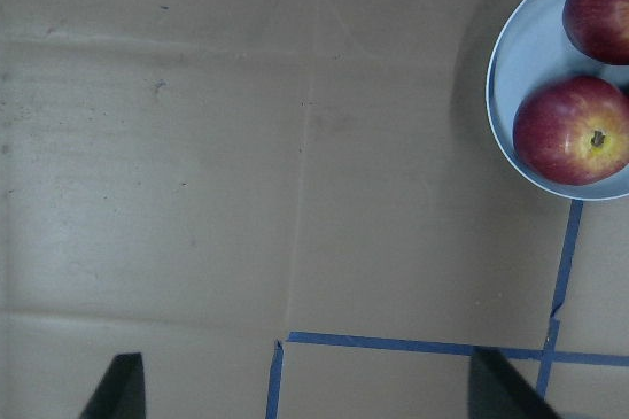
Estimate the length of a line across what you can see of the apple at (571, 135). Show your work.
Actual size ~ 7.7 cm
Edge pixels: (571, 76), (571, 184)
Size in pixels = 184 - 76 = 108 px
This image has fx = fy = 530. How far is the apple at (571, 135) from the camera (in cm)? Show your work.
Distance = focal length * actual size / size in pixels = 530 * 7.7 / 108 = 37.8 cm
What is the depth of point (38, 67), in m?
0.425
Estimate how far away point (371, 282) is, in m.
0.457
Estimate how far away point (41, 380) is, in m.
0.474
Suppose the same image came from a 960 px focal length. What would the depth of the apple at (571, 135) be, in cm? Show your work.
Distance = focal length * actual size / size in pixels = 960 * 7.7 / 108 = 68.4 cm
